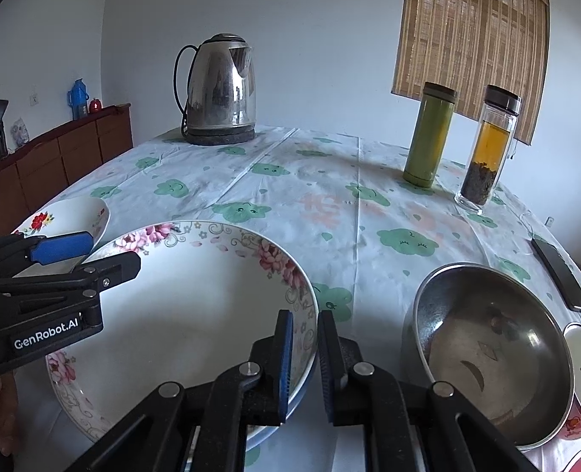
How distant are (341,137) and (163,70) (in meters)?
1.837

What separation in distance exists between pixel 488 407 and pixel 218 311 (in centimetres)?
19.1

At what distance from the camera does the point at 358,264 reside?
0.749 feet

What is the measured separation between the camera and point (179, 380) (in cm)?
12.8

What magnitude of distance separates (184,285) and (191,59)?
2015 mm

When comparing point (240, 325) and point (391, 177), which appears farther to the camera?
point (391, 177)

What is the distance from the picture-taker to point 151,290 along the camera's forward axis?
0.174m

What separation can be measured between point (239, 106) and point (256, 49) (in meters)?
1.350

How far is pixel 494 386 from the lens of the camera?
0.108 meters

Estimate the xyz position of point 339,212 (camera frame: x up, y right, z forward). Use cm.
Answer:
(2.7, 5.7, 30.1)

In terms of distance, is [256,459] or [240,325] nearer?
[256,459]

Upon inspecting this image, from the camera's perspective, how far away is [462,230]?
11.73 inches

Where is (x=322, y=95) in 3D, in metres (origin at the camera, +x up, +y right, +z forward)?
(0.916, 0.198, 1.521)

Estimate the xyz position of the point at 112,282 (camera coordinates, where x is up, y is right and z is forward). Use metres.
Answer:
(-0.025, -0.103, 0.124)

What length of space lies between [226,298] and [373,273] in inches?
4.94

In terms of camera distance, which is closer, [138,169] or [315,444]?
[315,444]

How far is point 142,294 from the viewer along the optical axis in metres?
0.169

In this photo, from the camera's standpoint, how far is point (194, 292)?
179 mm

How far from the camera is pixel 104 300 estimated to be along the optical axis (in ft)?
0.501

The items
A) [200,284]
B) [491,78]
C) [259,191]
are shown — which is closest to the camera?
[200,284]

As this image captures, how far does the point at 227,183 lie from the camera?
34.3 cm

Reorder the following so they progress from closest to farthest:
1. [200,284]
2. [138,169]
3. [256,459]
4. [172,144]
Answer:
1. [256,459]
2. [200,284]
3. [138,169]
4. [172,144]

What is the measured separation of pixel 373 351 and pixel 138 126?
2499 mm
